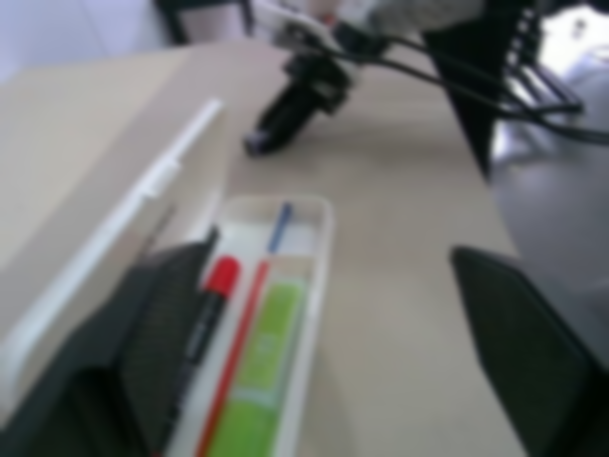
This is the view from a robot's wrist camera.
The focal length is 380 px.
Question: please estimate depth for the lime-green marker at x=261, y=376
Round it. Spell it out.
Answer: eighteen centimetres

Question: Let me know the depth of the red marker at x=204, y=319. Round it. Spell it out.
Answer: twenty-one centimetres

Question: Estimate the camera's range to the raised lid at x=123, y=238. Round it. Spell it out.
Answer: fifteen centimetres

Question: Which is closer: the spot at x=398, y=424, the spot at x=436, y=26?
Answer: the spot at x=398, y=424

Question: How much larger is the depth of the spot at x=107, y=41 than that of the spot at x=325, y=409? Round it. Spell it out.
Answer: eighty-three centimetres

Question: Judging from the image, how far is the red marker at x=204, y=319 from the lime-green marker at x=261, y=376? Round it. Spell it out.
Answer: five centimetres

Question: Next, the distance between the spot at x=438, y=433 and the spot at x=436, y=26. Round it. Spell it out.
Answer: thirty-two centimetres

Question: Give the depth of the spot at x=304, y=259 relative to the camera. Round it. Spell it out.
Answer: twenty-four centimetres

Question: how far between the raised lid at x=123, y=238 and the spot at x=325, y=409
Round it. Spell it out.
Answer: twelve centimetres

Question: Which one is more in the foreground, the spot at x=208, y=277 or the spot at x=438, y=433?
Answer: the spot at x=438, y=433

